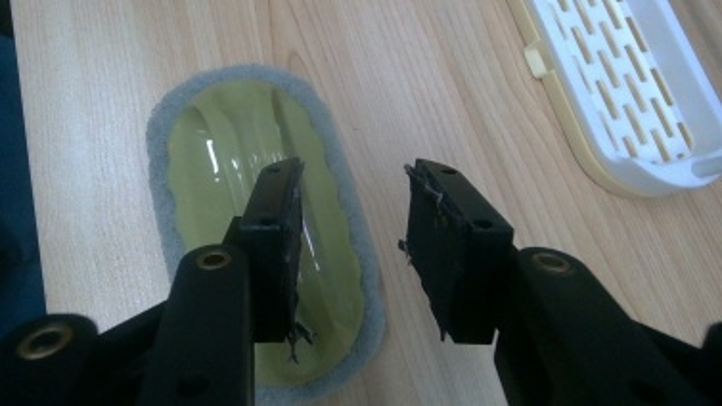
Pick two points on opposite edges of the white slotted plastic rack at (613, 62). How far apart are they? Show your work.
True size: about 7.2 cm
Edge pixels: (550, 94), (679, 27)
Size in pixels = sqrt((679 - 550)^2 + (94 - 27)^2) = 145 px
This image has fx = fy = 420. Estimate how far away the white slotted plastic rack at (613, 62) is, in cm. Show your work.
Depth = focal length * true size / size in pixels = 420 * 7.2 / 145 = 20.9 cm
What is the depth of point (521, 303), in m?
0.07
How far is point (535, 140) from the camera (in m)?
0.21
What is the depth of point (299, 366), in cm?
13.8
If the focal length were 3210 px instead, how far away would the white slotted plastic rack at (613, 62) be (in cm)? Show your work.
Depth = focal length * true size / size in pixels = 3210 * 7.2 / 145 = 159.4 cm
